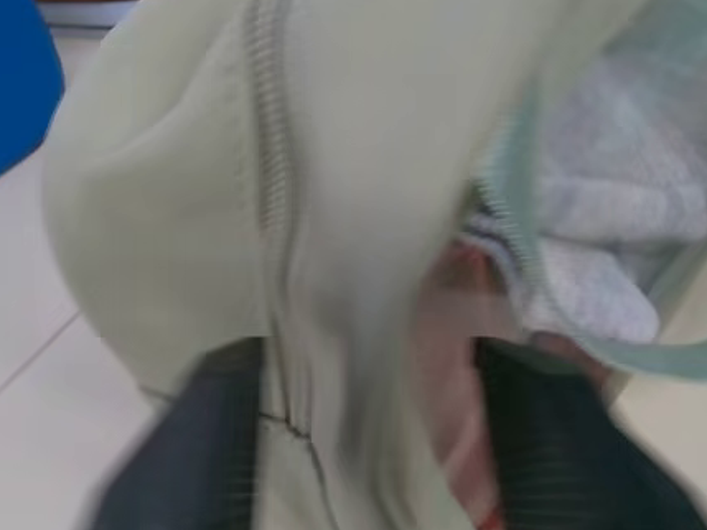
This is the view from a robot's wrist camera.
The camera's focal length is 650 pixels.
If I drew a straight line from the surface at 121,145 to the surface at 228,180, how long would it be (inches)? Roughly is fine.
1 inch
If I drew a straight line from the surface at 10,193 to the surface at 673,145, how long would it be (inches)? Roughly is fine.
11 inches
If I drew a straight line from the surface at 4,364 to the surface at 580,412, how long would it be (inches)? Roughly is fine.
10 inches
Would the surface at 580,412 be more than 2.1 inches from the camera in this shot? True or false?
true
